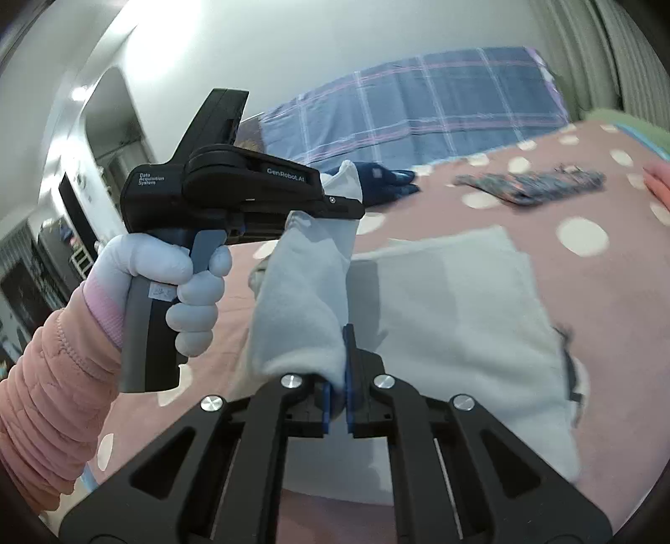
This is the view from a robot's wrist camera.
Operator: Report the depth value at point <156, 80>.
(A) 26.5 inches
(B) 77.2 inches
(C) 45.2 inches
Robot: C
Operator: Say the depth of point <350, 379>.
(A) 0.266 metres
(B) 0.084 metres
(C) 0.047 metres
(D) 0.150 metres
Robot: B
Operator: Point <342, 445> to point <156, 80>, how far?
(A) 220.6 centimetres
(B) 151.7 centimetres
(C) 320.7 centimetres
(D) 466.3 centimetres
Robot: A
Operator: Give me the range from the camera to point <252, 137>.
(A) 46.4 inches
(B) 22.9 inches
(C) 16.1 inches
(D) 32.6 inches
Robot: A
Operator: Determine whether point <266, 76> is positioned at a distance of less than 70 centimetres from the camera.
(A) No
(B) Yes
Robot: A
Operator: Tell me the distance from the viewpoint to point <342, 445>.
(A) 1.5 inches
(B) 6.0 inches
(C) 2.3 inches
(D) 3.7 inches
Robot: B
